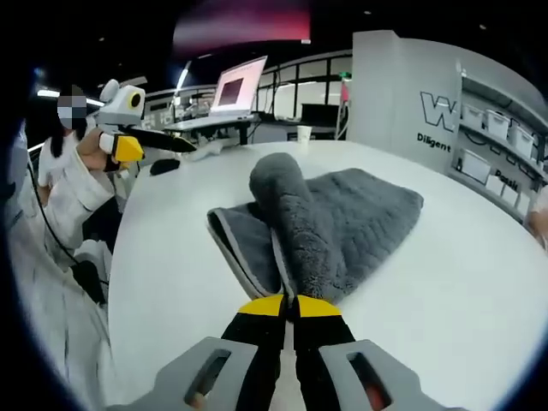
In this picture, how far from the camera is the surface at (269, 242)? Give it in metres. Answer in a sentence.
From the viewpoint of this photo, the surface at (269, 242) is 0.187 m away.
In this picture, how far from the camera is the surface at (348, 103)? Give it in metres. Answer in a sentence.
From the viewpoint of this photo, the surface at (348, 103) is 2.454 m away.
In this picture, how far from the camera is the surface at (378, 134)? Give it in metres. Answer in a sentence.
From the viewpoint of this photo, the surface at (378, 134) is 2.250 m away.
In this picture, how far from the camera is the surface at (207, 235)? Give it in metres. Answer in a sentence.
From the viewpoint of this photo, the surface at (207, 235) is 0.219 m away.
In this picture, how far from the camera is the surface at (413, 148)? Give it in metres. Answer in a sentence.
From the viewpoint of this photo, the surface at (413, 148) is 1.890 m away.
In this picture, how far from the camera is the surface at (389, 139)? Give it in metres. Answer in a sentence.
From the viewpoint of this photo, the surface at (389, 139) is 2.149 m away.
